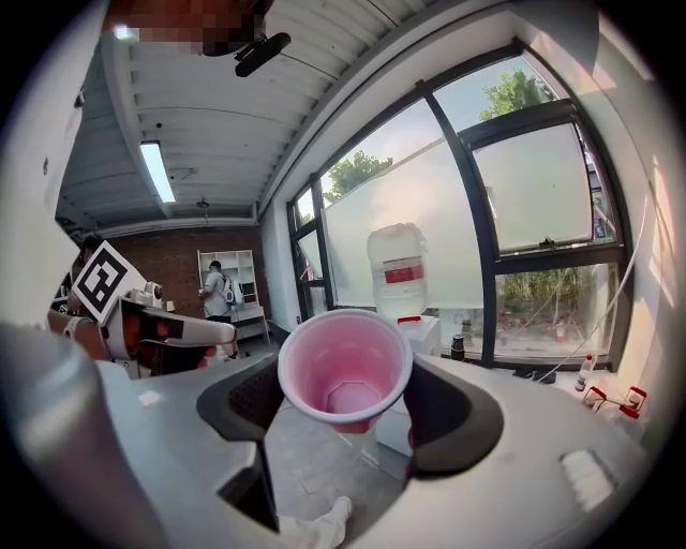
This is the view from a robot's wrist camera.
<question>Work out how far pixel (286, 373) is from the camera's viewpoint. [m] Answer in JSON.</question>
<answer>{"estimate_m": 0.09}</answer>
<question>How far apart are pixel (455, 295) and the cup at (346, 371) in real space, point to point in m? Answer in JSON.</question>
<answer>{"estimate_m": 1.20}</answer>
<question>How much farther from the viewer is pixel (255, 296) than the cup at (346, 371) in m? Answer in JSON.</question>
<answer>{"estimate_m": 3.11}</answer>
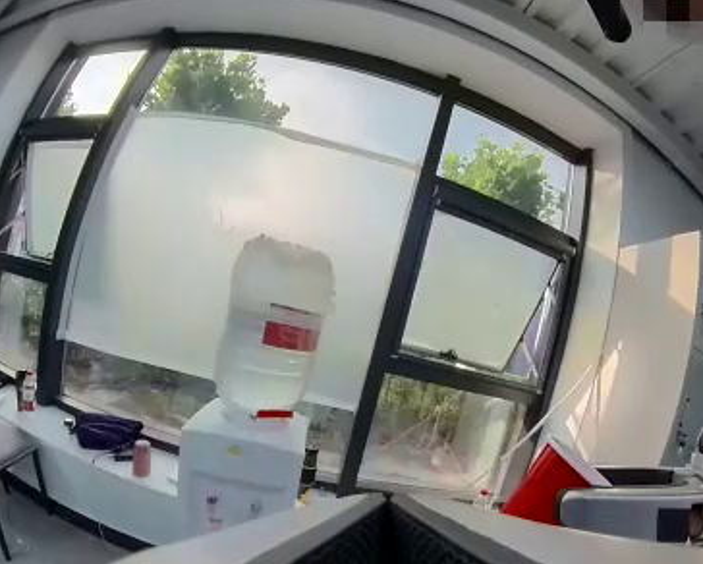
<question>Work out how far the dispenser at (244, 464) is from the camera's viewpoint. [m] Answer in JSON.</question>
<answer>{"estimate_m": 0.58}</answer>
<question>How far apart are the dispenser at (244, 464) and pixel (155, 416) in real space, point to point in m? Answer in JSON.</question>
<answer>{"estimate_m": 1.02}</answer>
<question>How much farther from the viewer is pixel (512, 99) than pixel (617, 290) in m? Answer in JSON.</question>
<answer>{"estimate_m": 0.40}</answer>
